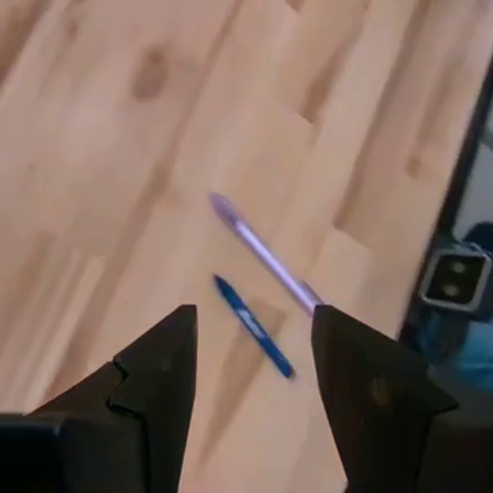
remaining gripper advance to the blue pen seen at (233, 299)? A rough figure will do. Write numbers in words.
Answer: sixteen centimetres
